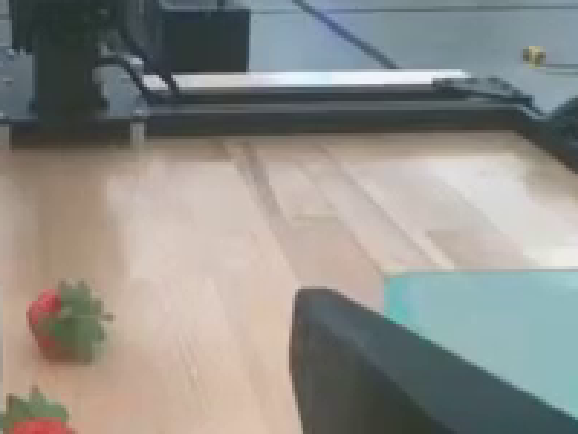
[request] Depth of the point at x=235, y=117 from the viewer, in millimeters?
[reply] 776 millimeters
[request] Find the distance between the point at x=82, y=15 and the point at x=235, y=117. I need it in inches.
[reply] 6.0 inches
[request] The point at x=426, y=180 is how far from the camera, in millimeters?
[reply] 713 millimeters
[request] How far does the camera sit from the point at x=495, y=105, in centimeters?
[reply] 82.8 centimeters
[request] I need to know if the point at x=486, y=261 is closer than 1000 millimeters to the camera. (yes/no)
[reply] Yes
